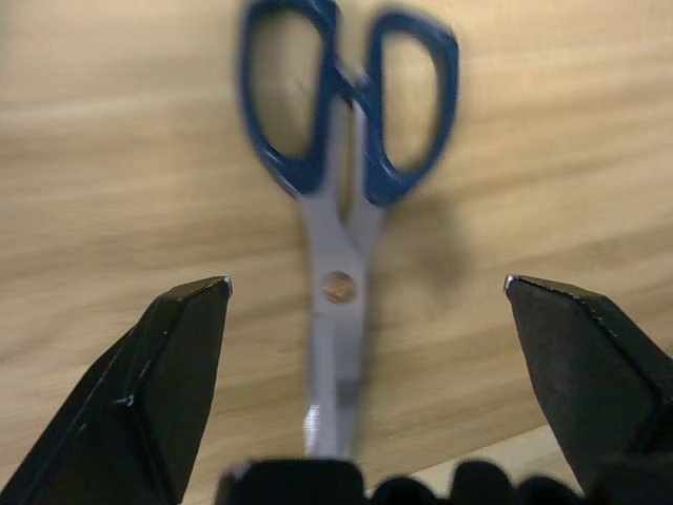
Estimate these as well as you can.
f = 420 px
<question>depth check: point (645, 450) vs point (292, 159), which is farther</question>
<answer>point (292, 159)</answer>
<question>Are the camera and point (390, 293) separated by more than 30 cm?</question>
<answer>no</answer>
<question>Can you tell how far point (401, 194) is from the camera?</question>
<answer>15.0 cm</answer>
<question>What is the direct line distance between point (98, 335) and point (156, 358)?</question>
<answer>7.7 cm</answer>
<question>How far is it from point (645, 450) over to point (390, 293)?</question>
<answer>9.0 cm</answer>
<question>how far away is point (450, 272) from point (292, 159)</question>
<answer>7.0 cm</answer>
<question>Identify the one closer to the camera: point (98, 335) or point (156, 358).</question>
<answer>point (156, 358)</answer>
